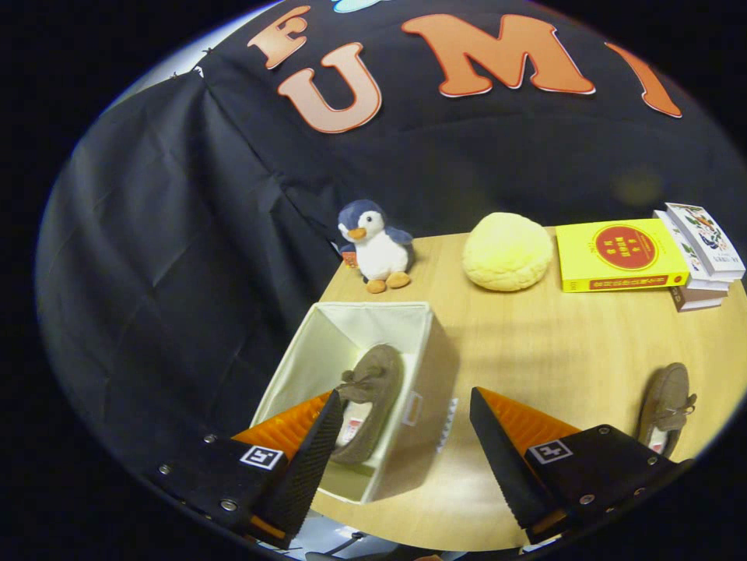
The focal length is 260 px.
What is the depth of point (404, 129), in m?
0.52
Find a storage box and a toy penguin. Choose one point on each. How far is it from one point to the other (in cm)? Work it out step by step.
Storage box: pixel (344, 328), depth ~ 39.2 cm
Toy penguin: pixel (382, 242), depth ~ 53.3 cm
Difference in the image plane ~ 19.1 cm
Depth difference = 53.3 - 39.2 = 14.1 cm
Total distance = sqrt(difference in the image plane**2 + depth difference**2) = sqrt(19.1**2 + 14.1**2) = 23.7 cm
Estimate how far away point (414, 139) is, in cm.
53.8
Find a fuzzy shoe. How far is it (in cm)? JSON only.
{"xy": [368, 392], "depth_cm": 35.9}
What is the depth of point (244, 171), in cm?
68.4
